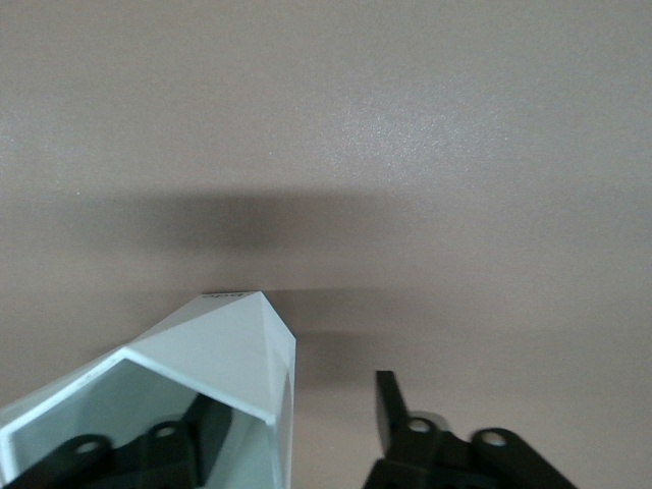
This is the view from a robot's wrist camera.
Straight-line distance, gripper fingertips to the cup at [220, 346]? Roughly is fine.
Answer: 4 cm
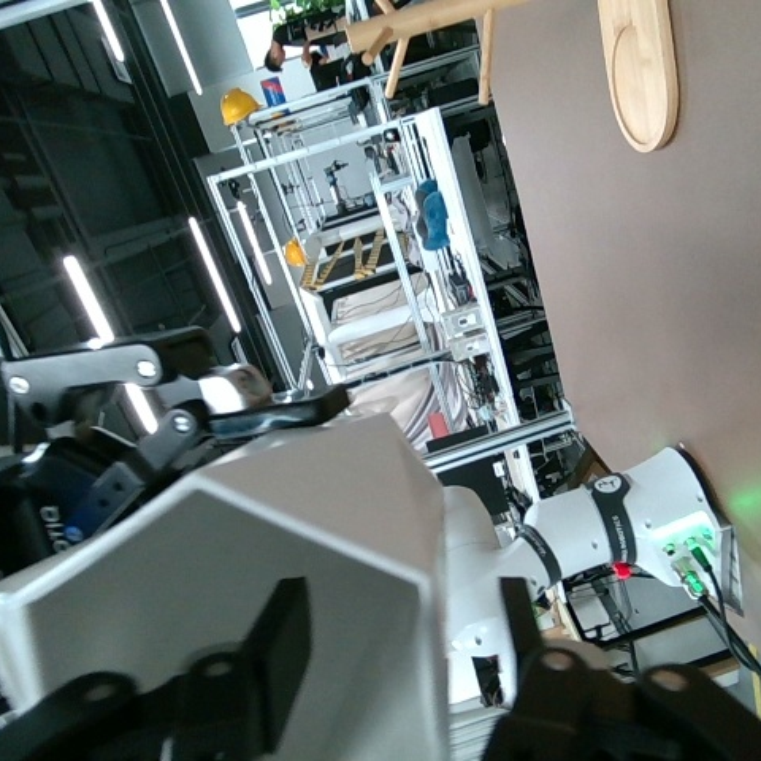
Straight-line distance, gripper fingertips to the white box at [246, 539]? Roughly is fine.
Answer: 5 cm
